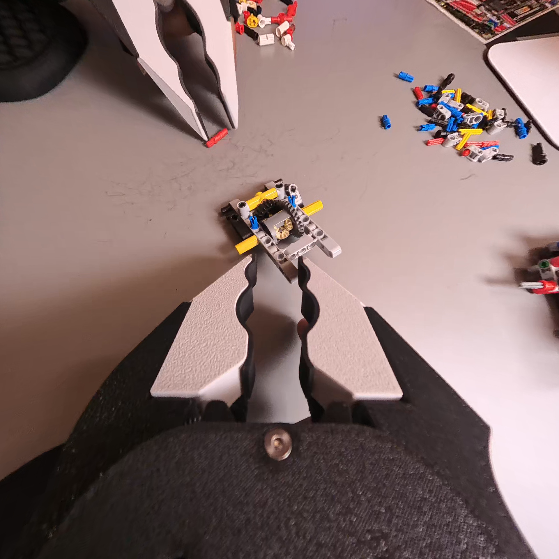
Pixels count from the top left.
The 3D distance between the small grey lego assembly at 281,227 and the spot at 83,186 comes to 16.5 centimeters.
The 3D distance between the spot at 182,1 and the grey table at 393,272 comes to 24.2 centimeters.
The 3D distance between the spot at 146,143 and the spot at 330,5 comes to 28.9 centimeters.
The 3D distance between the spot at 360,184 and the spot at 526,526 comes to 24.6 centimeters.
